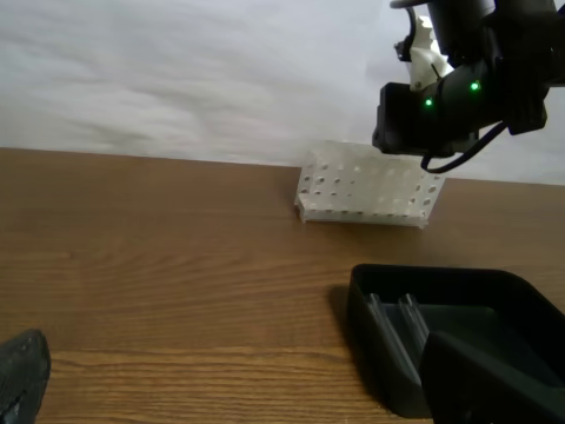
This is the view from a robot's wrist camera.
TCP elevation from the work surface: 175 mm
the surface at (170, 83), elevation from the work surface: 119 mm
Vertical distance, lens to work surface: 255 mm
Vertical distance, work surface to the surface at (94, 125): 46 mm
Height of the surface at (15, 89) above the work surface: 90 mm
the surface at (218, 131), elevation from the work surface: 52 mm
